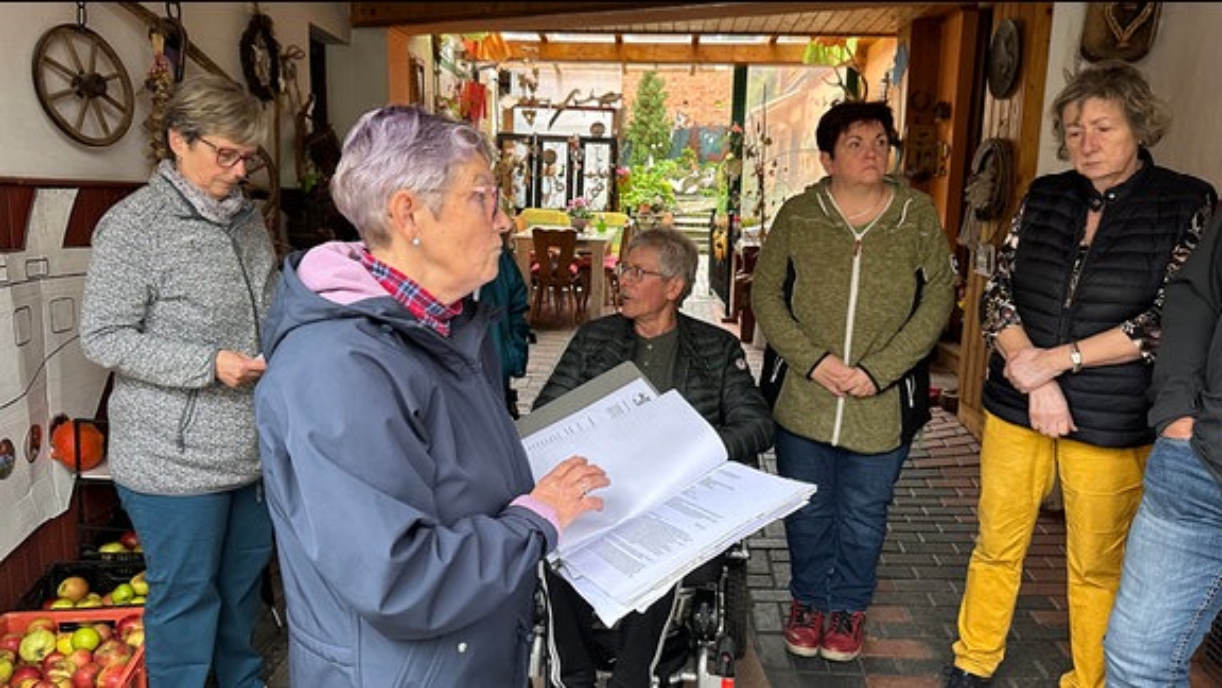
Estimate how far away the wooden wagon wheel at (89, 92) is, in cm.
249.0
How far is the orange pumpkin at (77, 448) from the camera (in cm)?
239.6
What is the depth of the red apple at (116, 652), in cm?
211.1
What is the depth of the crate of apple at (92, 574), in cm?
236.5
